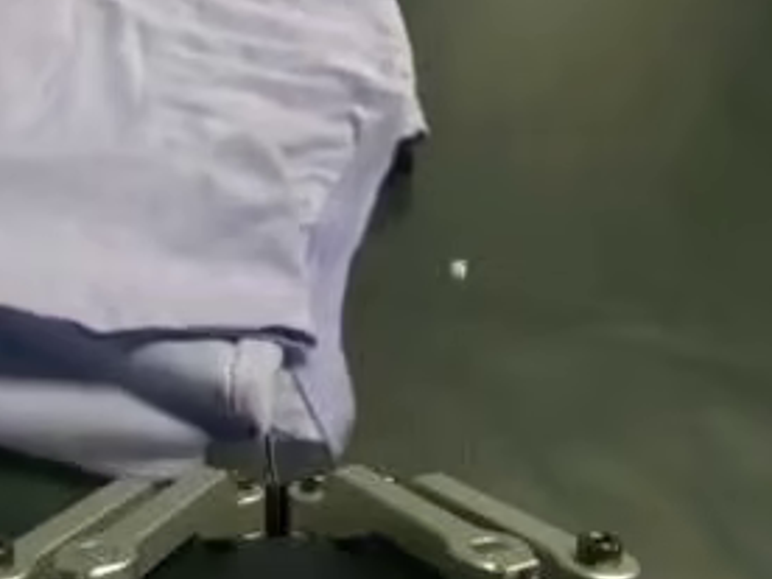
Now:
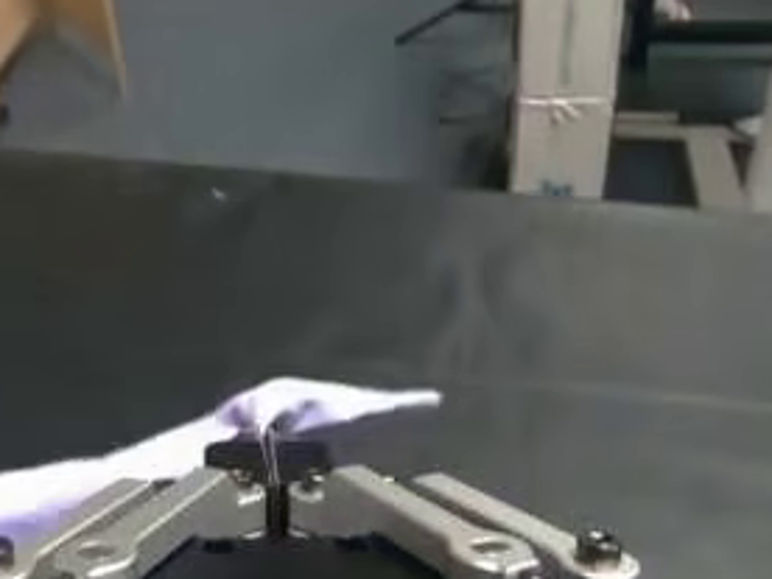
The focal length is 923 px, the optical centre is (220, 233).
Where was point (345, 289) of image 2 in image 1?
out of view
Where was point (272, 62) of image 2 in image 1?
out of view
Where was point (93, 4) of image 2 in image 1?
out of view
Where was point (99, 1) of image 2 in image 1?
out of view
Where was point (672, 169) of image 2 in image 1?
out of view
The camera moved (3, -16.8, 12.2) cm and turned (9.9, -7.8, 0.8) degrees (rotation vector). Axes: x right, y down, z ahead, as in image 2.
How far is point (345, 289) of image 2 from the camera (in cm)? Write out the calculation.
Same point in image 1: out of view, so can't triangulate
Depth by eye ~ 42.4 cm
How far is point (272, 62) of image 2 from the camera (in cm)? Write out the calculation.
Same point in image 1: out of view, so can't triangulate
Depth by eye ~ 246.0 cm
